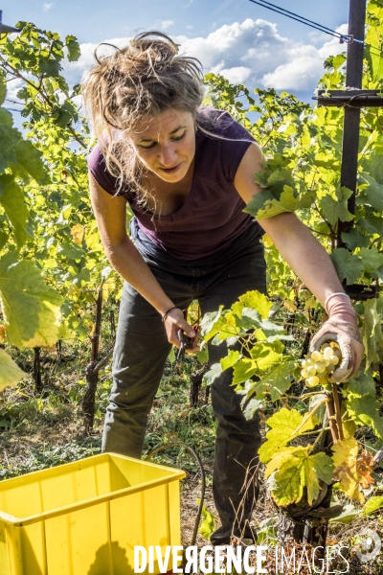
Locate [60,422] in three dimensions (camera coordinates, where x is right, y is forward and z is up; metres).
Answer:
(-0.90, 4.94, -0.92)

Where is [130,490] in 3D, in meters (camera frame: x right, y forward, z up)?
(-0.16, 1.90, -0.54)

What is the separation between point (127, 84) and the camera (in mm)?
2041

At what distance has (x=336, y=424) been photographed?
1900mm

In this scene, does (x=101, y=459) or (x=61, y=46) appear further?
(x=61, y=46)

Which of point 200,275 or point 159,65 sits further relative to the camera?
point 200,275

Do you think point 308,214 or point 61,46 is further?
point 61,46

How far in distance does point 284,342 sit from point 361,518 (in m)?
3.56

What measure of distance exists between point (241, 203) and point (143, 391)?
31.8 inches

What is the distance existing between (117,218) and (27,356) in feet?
13.5

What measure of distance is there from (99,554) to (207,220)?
1100 millimetres

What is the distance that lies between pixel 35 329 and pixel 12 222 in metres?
0.21

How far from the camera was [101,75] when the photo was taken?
212cm

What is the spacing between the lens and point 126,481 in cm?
227

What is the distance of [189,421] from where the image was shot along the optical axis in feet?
15.5

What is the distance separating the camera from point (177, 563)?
2072 millimetres

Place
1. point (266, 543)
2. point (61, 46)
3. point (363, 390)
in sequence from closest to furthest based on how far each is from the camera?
1. point (363, 390)
2. point (266, 543)
3. point (61, 46)

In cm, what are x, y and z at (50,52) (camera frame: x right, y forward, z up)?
(-101, 516, 169)

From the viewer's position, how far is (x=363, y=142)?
2.24 meters

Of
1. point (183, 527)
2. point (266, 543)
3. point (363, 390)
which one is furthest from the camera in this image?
point (183, 527)

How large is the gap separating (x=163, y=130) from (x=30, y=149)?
0.76 m

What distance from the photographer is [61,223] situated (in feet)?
16.1

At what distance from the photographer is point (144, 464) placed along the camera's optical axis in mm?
2189
